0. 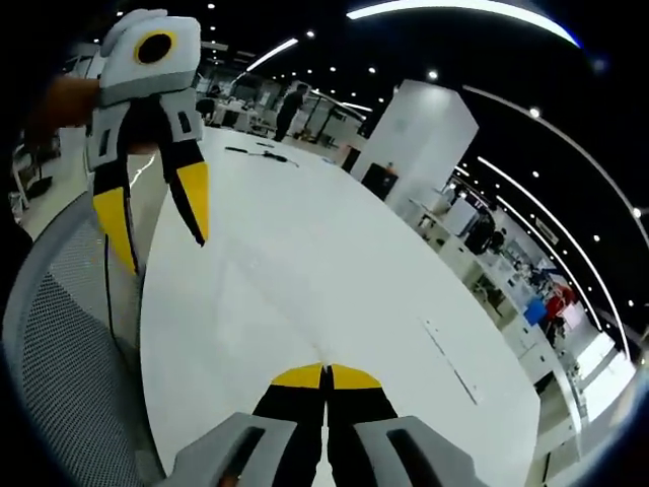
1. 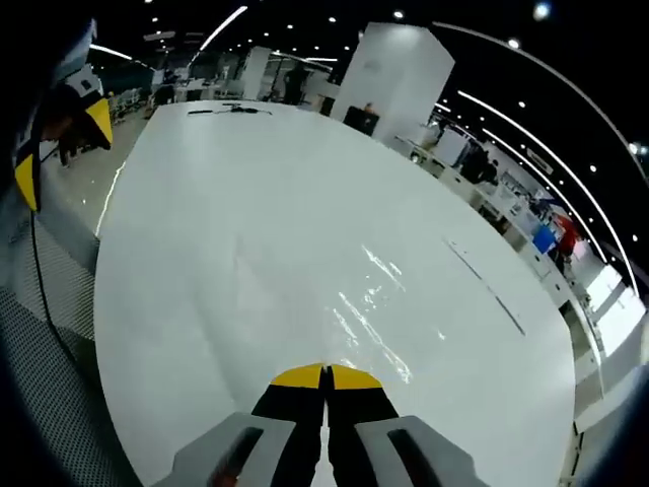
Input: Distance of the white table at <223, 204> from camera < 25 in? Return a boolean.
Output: true
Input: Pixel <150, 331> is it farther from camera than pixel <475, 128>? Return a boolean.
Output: false
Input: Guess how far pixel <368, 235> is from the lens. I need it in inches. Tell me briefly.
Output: Around 13.1 in.
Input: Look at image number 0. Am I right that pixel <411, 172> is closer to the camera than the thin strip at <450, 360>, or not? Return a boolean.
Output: false
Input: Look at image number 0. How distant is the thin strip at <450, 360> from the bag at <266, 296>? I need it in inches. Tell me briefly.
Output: My estimate is 18.2 in.
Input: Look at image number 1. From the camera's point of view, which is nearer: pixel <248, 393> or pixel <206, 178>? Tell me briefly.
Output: That would be pixel <248, 393>.
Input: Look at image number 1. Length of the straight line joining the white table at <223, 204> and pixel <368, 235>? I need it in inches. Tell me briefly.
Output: About 8.9 in apart.
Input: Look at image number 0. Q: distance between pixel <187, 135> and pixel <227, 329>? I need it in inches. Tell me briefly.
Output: About 9.7 in, straight-line.
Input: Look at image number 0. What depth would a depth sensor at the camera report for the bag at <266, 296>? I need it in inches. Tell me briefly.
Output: I'd say 13.6 in.
